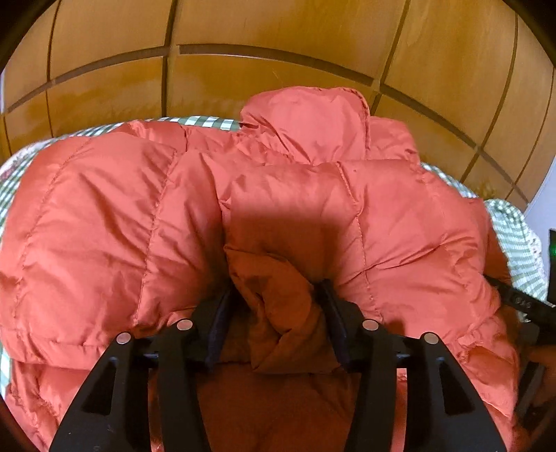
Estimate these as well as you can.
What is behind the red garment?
A shiny tan, padded panel that looks like a headboard is behind the red garment.
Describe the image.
A puffy red garment lies bunched up on a checkered surface in front of a tan padded panel, with black gripper fingers at the bottom and part of another black device at the right.
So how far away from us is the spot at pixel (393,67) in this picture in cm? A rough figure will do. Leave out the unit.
27
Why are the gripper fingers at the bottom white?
They aren't white; the gripper fingers at the bottom are black.
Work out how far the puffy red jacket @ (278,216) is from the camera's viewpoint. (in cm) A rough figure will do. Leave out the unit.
11
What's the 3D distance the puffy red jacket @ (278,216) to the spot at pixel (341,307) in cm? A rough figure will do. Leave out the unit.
6
